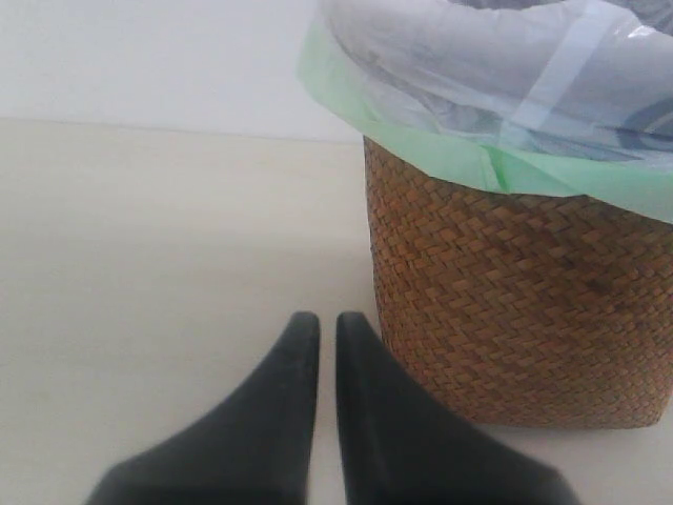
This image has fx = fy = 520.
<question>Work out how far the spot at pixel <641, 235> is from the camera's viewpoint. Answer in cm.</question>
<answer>about 21.0 cm</answer>
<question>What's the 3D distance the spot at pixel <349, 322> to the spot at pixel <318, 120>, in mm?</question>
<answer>about 557 mm</answer>
